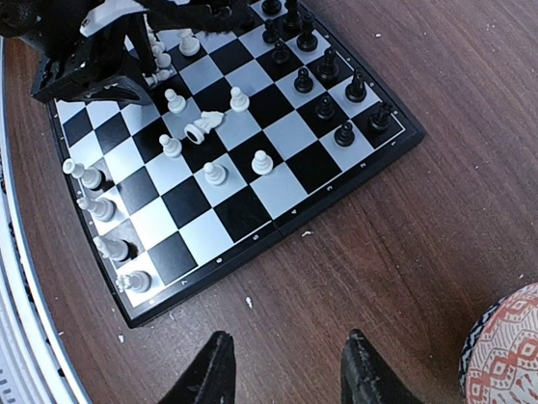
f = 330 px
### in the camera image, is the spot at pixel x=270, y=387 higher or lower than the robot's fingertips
lower

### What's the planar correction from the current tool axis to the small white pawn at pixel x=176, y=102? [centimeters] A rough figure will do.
9 cm to the left / 3 cm up

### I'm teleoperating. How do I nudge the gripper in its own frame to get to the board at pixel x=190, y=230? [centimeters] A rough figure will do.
7 cm to the left / 5 cm down / 14 cm forward

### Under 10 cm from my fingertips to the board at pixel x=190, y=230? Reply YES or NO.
NO

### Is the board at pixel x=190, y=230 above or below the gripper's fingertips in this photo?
above

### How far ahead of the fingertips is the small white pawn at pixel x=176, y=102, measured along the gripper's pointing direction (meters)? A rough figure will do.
0.20 m

